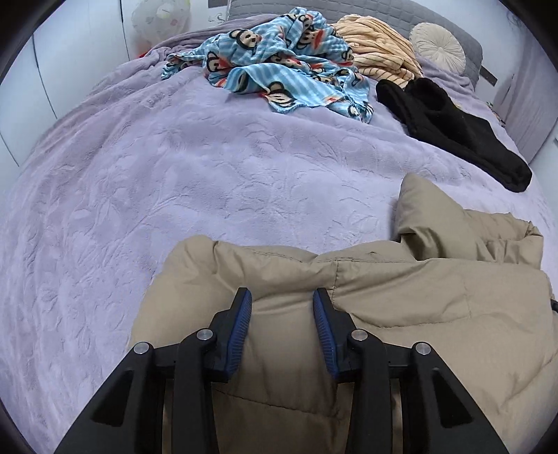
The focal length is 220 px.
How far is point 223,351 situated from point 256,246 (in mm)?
93

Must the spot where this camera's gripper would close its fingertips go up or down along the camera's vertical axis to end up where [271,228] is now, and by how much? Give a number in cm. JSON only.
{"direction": "up", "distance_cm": 4.3}

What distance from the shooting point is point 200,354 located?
0.212ft

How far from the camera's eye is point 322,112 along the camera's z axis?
0.25m

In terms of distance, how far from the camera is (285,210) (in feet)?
0.57

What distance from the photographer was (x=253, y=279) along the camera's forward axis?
0.12m

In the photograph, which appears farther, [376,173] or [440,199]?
[376,173]

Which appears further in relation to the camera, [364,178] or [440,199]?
[364,178]

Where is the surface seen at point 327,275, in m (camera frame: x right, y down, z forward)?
(0.027, 0.021, 0.121)

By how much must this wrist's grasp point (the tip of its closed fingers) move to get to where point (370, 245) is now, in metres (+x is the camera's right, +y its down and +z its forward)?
(0.062, -0.030, 0.010)

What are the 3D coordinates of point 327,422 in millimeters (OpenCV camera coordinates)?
(24, 92, 78)

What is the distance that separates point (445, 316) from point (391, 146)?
206mm

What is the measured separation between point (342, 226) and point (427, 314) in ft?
0.32

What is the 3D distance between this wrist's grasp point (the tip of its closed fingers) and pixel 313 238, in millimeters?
57

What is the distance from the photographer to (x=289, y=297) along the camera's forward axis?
120 millimetres

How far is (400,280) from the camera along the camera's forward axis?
4.61 inches

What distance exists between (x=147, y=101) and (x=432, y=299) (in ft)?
1.55

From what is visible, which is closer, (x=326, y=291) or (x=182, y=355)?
(x=182, y=355)

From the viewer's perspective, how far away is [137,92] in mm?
303

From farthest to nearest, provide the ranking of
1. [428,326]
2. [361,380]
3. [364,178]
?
1. [364,178]
2. [428,326]
3. [361,380]

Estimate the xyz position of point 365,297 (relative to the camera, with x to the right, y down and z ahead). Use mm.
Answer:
(49, 34, 114)

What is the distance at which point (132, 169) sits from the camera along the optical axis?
0.656 feet

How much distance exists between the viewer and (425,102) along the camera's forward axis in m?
0.29

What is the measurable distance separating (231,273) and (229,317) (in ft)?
0.13

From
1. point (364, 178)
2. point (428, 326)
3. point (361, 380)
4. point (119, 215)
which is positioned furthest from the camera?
point (364, 178)

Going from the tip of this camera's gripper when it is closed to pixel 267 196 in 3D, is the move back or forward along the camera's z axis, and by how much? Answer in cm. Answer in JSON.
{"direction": "forward", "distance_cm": 4.9}

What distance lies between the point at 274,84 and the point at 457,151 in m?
0.32
